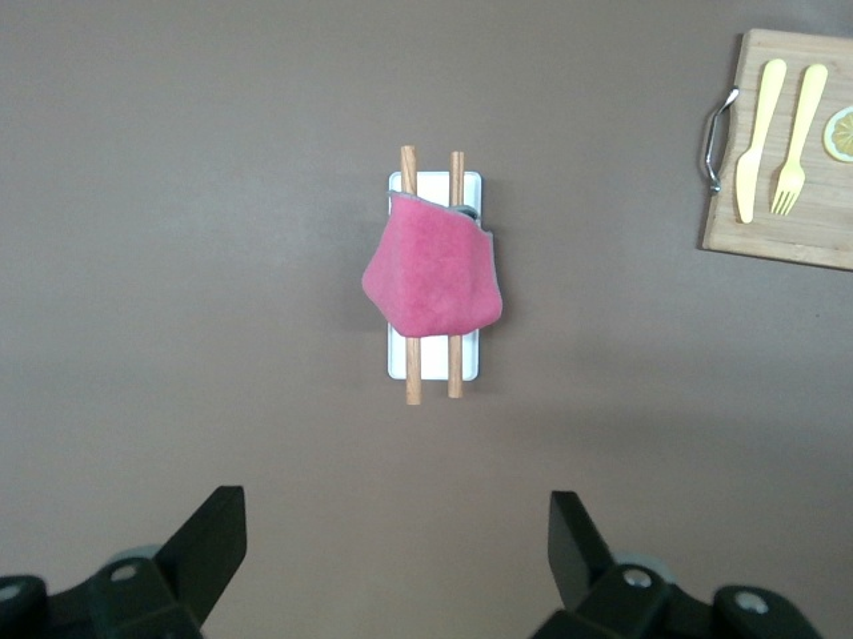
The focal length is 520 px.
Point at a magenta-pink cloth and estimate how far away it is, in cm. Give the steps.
Pixel: (431, 280)
Opposite edges: (375, 254), (500, 296)
Size in the image = √((500 − 375)² + (296 − 254)²) = 132 px
Real size ≈ 13.5 cm
Distance from the camera = focal length × real size ÷ size in the image = 520 × 13.5 ÷ 132 = 53.2 cm
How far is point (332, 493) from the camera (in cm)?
63.8
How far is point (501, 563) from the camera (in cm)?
63.3
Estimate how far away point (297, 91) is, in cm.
59.9
